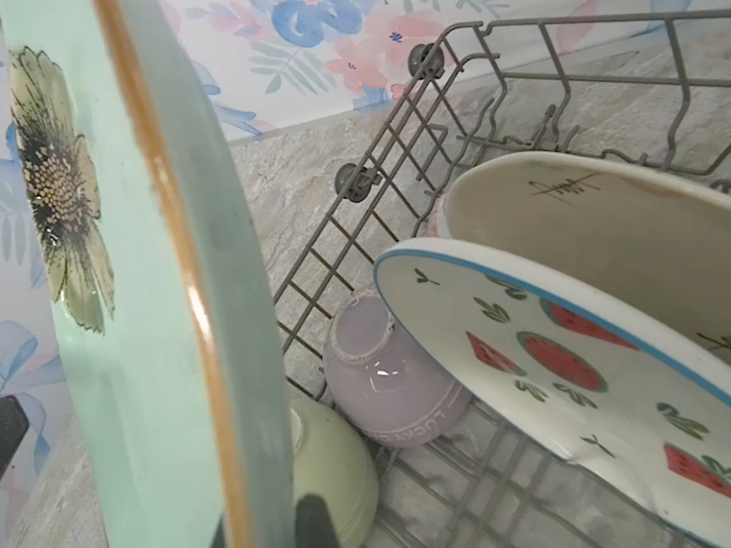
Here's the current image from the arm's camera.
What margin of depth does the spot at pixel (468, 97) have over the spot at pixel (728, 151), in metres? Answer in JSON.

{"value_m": 0.156}

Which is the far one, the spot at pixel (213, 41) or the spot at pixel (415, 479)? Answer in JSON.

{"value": "spot at pixel (213, 41)"}

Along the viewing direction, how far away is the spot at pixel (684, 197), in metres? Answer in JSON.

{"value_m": 0.216}

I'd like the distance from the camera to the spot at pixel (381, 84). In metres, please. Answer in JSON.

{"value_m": 0.639}

